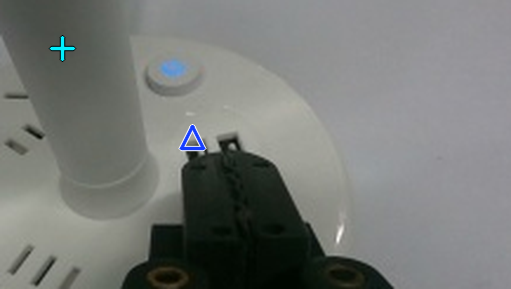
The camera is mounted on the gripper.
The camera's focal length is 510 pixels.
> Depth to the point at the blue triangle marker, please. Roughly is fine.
0.13 m.
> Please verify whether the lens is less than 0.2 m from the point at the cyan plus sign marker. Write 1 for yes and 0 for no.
1
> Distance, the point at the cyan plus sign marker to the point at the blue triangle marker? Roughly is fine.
0.06 m.
